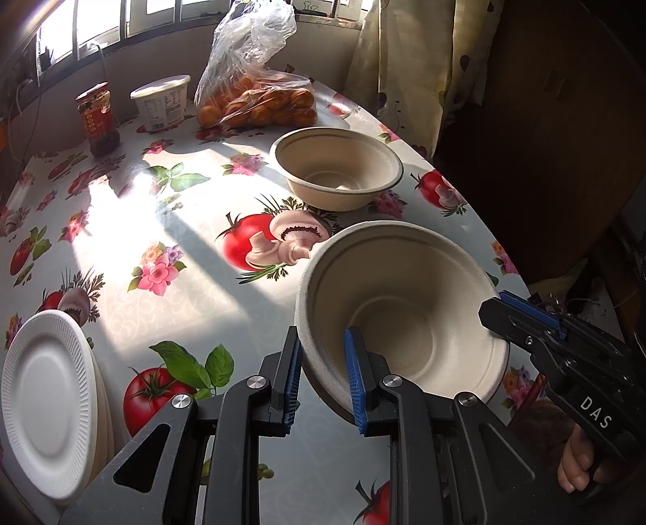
At what distance from the camera does the point at [189, 222] appear? [m] Just the number. 0.219
At what distance from the camera does the point at [284, 394] appear? [m] Just the number. 0.075
At what distance from the camera does the point at [315, 321] appear? [m] Just the number. 0.131
At what distance from the camera does the point at [365, 469] appear? [m] Just the number. 0.125
At what distance from the camera does the point at [420, 313] appear? [m] Just the number. 0.174
At what distance from the camera does the point at [166, 295] appear? [m] Just the number. 0.174
What is the depth value of the point at [399, 384]? [m] Just the number. 0.077
